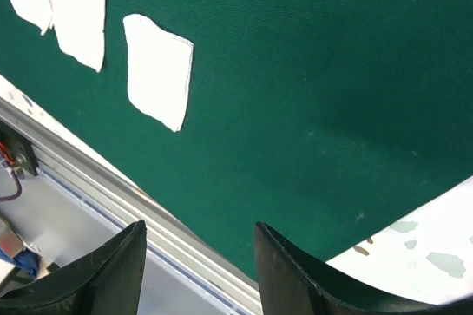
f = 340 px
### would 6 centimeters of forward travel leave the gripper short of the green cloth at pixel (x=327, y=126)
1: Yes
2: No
2

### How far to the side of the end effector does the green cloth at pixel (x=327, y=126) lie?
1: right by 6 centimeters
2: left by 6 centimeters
1

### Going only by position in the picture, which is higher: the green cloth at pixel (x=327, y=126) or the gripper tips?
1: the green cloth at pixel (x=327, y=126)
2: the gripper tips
1

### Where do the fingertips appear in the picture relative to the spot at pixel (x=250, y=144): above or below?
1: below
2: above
1

